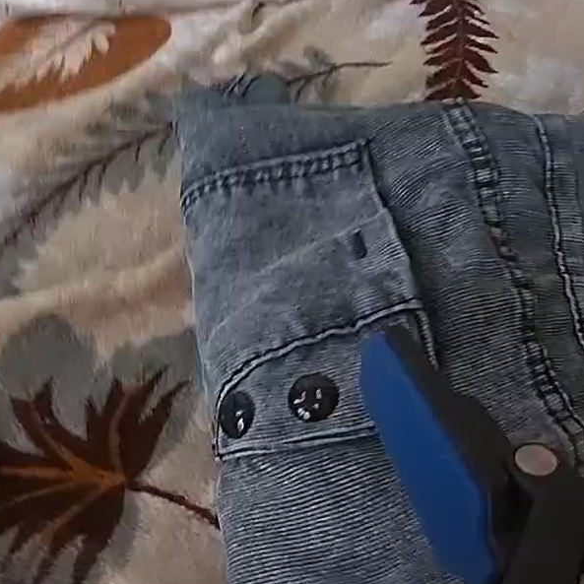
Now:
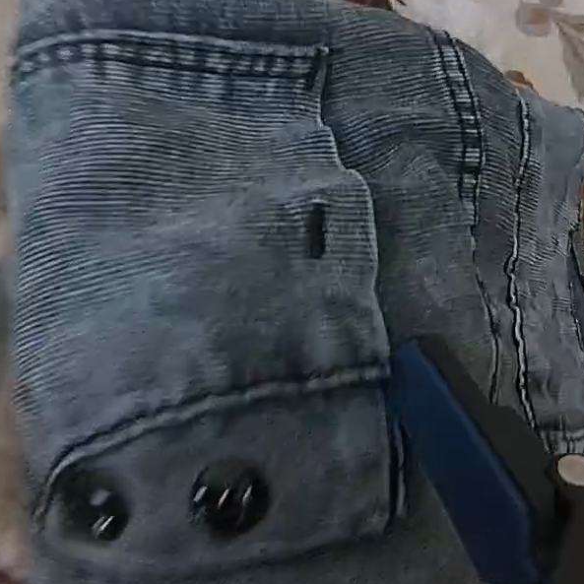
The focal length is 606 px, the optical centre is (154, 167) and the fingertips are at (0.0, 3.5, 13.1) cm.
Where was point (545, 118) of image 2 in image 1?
[570, 130]
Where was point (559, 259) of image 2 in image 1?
out of view
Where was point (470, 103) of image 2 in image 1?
[476, 141]
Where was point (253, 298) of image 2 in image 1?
[320, 286]
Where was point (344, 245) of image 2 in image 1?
[378, 248]
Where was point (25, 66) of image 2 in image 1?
[187, 201]
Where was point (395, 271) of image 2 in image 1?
[425, 258]
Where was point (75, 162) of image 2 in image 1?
[218, 242]
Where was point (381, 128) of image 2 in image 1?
[413, 177]
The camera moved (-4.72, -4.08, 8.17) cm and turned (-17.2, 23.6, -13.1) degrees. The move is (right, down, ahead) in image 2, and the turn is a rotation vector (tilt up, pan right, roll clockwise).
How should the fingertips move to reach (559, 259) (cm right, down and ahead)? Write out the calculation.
In image 1: out of view, so can't triangulate
Estimated depth ~ 17.6 cm
Right of the camera ~ 14.2 cm
Down from the camera ~ 3.2 cm
From the fingertips = (right, down, depth) - fingertips = (14.2, 3.2, 17.6) - (0.0, 3.5, 13.1) = (14.2, -0.3, 4.5) cm
Would the fingertips close on that exact spot? no
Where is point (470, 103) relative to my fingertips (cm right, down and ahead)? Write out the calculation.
In image 1: (476, 141)
Lens distortion: noticeable, but triangulation still works here
Without the rotation = (476, 141) rotated by (17.2, -23.6, 13.1) degrees = (225, 7)
Shift in x = 225 - 470 = -245 px
Pixels from centre = 225 - 154 = 71 px
Depth = (focal length * move right - pixels from centre * move ahead) / shift = (606 * (-4.72) - 71 * 8.17) / (-245) = (-2860.32 - 580.07) / (-245) = -3440.39 / (-245) = 14.0 cm
Right of the camera ~ 8.1 cm
Down from the camera ~ -1.6 cm
From the fingertips = (right, down, depth) - fingertips = (8.1, -1.6, 14.0) - (0.0, 3.5, 13.1) = (8.1, -5.1, 0.9) cm
Would the fingertips close on that exact spot? no
